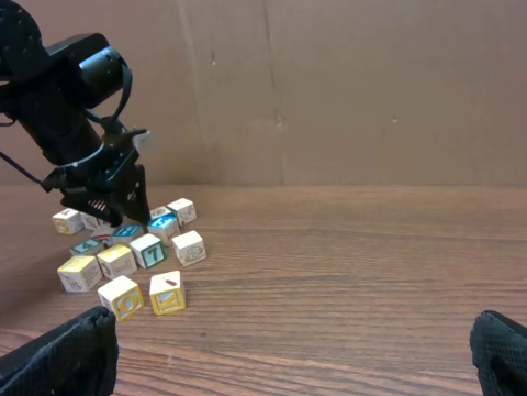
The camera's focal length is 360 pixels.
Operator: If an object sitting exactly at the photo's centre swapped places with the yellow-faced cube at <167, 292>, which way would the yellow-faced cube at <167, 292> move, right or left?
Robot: right
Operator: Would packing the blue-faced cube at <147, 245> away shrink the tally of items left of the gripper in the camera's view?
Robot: yes
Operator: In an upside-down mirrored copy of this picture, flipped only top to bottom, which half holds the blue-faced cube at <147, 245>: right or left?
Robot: left
